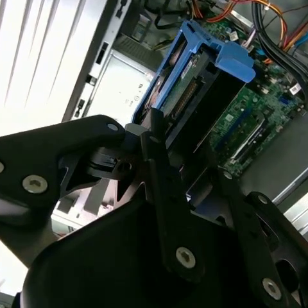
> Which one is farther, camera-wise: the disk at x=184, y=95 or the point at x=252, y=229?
disk at x=184, y=95
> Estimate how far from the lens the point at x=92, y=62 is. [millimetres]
299
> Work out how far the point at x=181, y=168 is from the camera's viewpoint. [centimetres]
14.3
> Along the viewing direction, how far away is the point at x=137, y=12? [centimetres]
28.0
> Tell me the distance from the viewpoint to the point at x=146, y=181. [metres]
0.091
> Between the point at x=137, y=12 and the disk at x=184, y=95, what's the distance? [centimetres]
19.5
